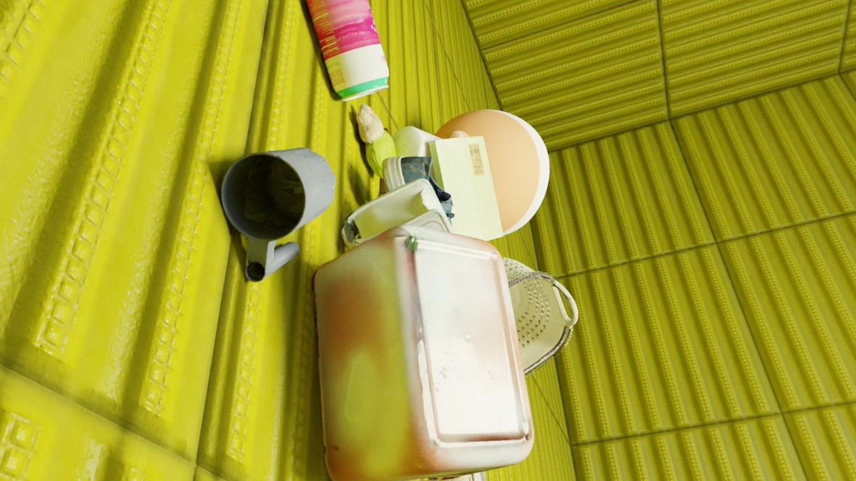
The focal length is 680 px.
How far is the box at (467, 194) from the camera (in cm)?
116.9
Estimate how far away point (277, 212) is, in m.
0.64
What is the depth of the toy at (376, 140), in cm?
110.0
